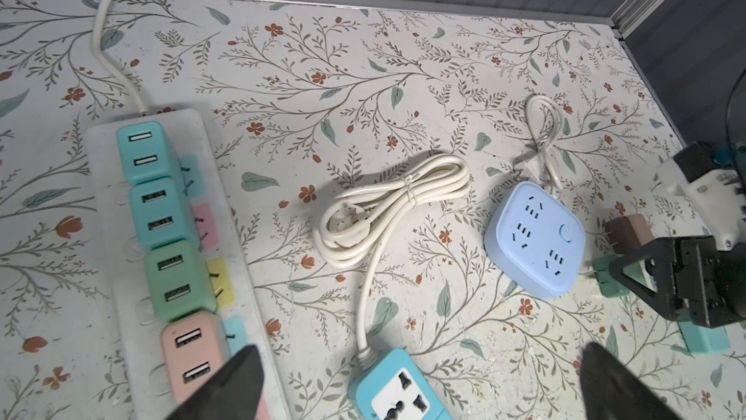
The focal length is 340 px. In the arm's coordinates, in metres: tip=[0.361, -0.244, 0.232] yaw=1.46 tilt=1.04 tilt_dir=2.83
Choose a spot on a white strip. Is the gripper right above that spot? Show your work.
White strip: pixel (240, 280)
Where the gripper would land: (329, 381)
Gap right in the picture ≈ -0.076 m
Gap up in the picture ≈ 0.060 m
Picture right, in the arm's axes = (cos(yaw), sin(yaw)) = (cos(1.46), sin(1.46)) = (0.111, 0.994)
Picture up, in the arm's axes = (-sin(yaw), cos(yaw)) = (-0.994, 0.111)
Move = gap right × picture right + gap up × picture up = -0.076 × (0.111, 0.994) + 0.060 × (-0.994, 0.111) = (-0.068, -0.069) m
New position = tip + move = (0.361, -0.244) + (-0.068, -0.069) = (0.293, -0.313) m
Distance to move = √((-0.068)² + (-0.069)²) = 0.097 m
Lined up (within 0.02 m)? 0.097 ≥ 0.02, so no
